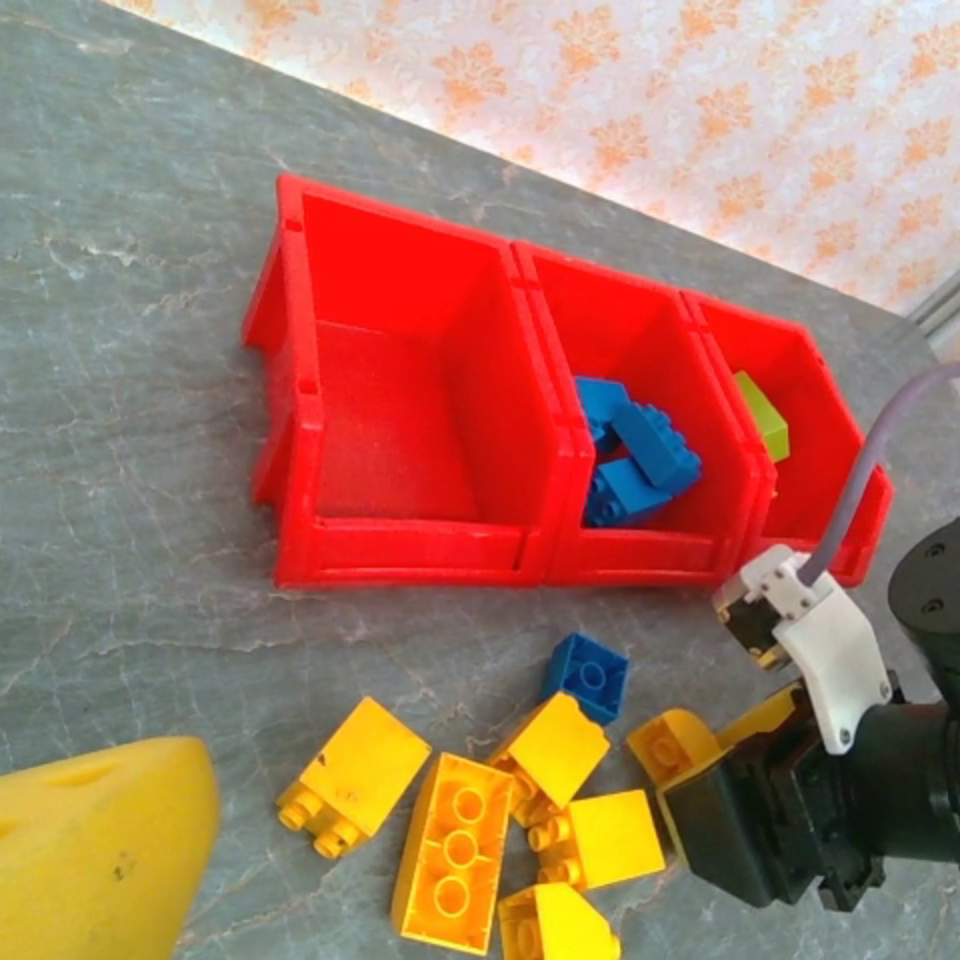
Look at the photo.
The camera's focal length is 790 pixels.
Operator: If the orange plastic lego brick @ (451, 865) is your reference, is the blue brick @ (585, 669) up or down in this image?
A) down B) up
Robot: B
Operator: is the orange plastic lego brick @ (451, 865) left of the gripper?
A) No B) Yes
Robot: B
